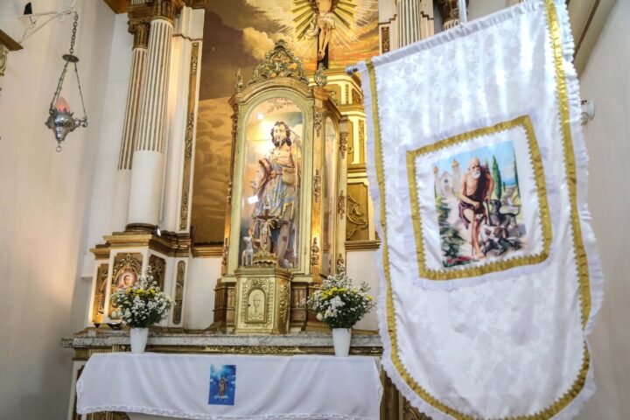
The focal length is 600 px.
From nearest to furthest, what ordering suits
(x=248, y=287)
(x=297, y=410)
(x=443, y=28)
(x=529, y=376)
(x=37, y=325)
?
1. (x=529, y=376)
2. (x=297, y=410)
3. (x=248, y=287)
4. (x=37, y=325)
5. (x=443, y=28)

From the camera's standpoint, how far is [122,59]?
9.16 metres

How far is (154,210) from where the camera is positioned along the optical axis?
7785 millimetres

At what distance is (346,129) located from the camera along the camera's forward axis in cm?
756

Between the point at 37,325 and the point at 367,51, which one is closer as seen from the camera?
the point at 37,325

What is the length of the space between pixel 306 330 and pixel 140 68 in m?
4.86

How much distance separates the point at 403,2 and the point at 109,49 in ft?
14.9

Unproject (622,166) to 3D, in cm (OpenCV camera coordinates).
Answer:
(188, -27, 367)

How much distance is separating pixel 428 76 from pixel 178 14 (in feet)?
22.0

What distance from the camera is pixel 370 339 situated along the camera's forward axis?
5.27m

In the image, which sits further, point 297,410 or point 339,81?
point 339,81

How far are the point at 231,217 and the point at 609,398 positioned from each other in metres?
4.44

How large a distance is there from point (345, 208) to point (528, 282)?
4.59 m

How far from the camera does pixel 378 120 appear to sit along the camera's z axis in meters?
3.50

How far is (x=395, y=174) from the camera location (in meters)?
3.35

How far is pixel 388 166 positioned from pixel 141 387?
10.4 ft

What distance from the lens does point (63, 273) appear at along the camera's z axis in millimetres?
7824

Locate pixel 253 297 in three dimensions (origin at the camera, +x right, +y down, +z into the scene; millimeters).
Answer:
(-620, 883, 6016)

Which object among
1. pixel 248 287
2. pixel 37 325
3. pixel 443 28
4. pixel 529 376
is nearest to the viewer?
pixel 529 376

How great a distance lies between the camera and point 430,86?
3.33 meters

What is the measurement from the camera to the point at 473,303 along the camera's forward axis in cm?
288

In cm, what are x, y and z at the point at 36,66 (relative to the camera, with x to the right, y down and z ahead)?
(-351, -181, 754)

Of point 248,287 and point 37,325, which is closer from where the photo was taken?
point 248,287
